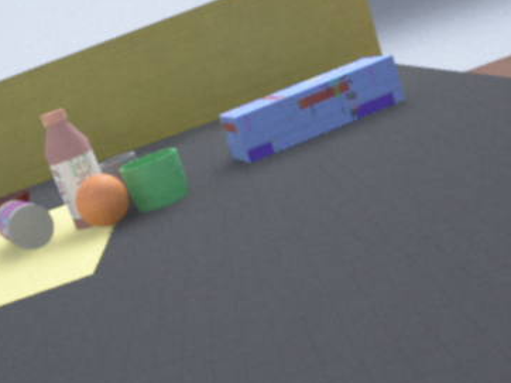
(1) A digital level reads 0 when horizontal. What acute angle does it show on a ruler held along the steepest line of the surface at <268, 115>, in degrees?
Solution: 89 degrees
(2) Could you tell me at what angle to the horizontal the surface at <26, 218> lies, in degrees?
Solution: 90 degrees
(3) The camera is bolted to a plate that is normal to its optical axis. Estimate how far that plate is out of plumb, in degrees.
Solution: 14 degrees
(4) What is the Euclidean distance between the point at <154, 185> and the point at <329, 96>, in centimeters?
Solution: 27 centimeters
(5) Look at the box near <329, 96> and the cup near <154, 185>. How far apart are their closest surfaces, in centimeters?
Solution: 9 centimeters
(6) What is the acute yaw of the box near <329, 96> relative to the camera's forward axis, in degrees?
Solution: 75 degrees
